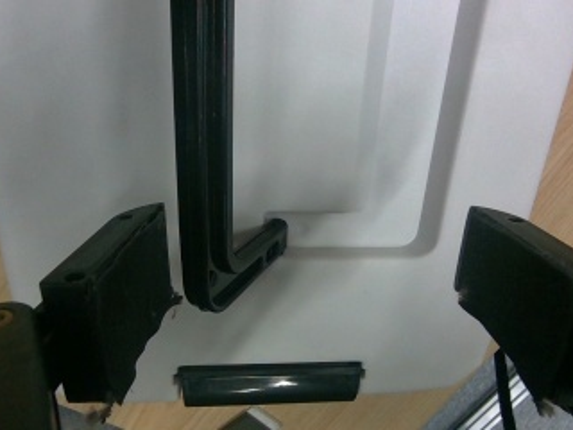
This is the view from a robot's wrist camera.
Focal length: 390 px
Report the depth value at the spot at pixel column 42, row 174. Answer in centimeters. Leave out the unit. 11.7
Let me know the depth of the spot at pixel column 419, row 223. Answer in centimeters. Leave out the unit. 13.9
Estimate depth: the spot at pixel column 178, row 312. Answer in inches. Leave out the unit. 5.5
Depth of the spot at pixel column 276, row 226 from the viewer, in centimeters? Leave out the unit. 12.8
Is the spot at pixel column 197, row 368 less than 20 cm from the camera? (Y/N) Y
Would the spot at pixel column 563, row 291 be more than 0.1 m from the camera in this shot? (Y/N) N
